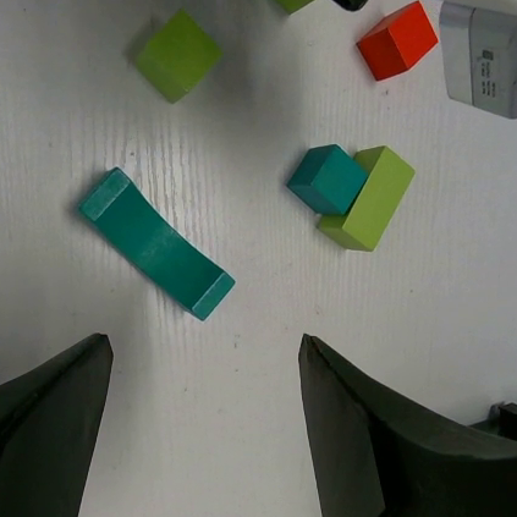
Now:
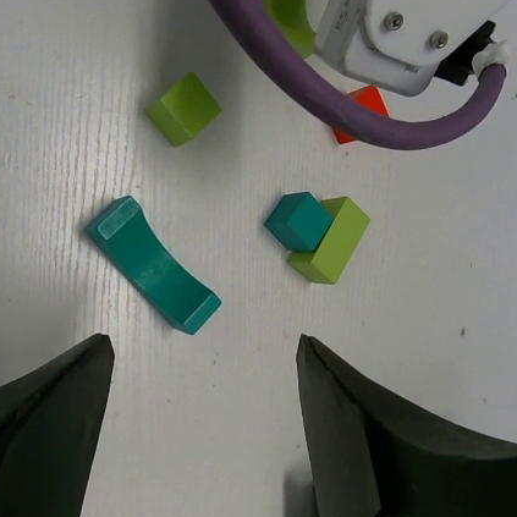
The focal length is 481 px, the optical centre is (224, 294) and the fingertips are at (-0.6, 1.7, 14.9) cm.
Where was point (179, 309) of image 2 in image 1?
[186, 293]
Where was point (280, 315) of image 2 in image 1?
[310, 289]
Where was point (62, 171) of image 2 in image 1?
[44, 143]
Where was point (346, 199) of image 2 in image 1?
[384, 149]
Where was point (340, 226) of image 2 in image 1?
[377, 183]
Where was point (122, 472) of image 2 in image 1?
[140, 465]
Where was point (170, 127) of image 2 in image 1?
[163, 80]
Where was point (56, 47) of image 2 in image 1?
out of view
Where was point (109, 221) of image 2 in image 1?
[95, 200]
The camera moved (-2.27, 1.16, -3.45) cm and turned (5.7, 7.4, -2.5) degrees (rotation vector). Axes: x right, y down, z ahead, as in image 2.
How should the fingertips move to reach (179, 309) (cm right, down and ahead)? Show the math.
Same point in image 1: (186, 293)
Lens distortion: small
Without the rotation = (186, 293) rotated by (-5.7, -7.4, 2.5) degrees = (121, 338)
Parallax in x = 121 − 179 = -58 px
Pixels from centre = 121 − 224 = -103 px
Depth = (focal length × move right − pixels from centre × move ahead) ÷ parallax = (481 × (-2.27) − (-103) × (-3.45)) ÷ (-58) = (-1091.87 − 355.35) ÷ (-58) = -1447.22 ÷ (-58) = 25.0 cm
Right of the camera = (x − centre x) × depth ÷ focal length = (179 − 224) × 25.0 ÷ 481 = -2.3 cm
Down from the camera = (y − centre y) × depth ÷ focal length = (309 − 294) × 25.0 ÷ 481 = 0.8 cm
Offset = (right, down, depth) − fingertips = (-2.3, 0.8, 25.0) − (-0.6, 1.7, 14.9) = (-1.7, -0.9, 10.1) cm
Between the fingers? no
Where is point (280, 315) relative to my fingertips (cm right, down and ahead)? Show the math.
Same point in image 1: (310, 289)
Lens distortion: small
Without the rotation = (310, 289) rotated by (-5.7, -7.4, 2.5) degrees = (246, 339)
Parallax in x = 246 − 280 = -34 px
Pixels from centre = 246 − 224 = 22 px
Depth = (focal length × move right − pixels from centre × move ahead) ÷ parallax = (481 × (-2.27) − 22 × (-3.45)) ÷ (-34) = (-1091.87 − (-75.9)) ÷ (-34) = -1015.97 ÷ (-34) = 29.9 cm
Right of the camera = (x − centre x) × depth ÷ focal length = (280 − 224) × 29.9 ÷ 481 = 3.5 cm
Down from the camera = (y − centre y) × depth ÷ focal length = (315 − 294) × 29.9 ÷ 481 = 1.3 cm
Offset = (right, down, depth) − fingertips = (3.5, 1.3, 29.9) − (-0.6, 1.7, 14.9) = (4.1, -0.4, 15.0) cm
Between the fingers? no
